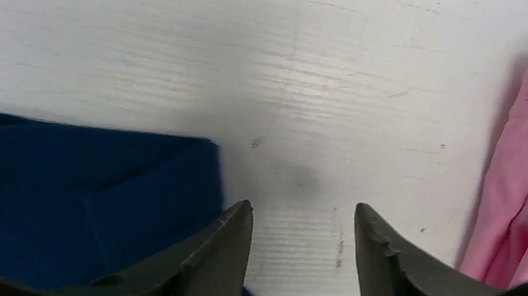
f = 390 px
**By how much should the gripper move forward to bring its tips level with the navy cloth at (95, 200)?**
~0.4 in.

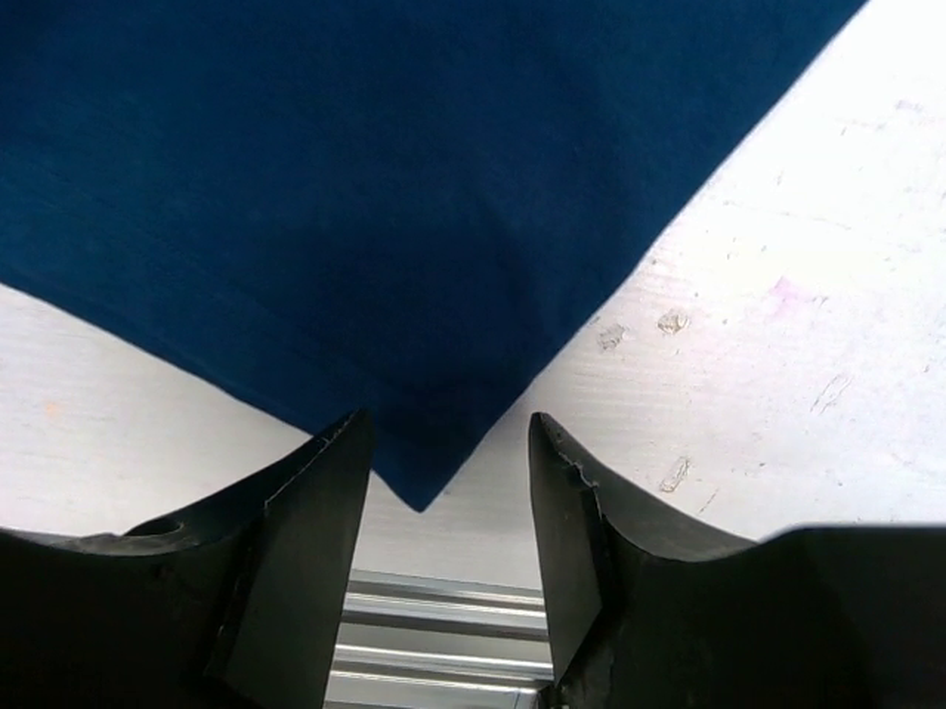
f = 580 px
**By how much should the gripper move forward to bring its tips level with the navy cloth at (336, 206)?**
~1.1 in.

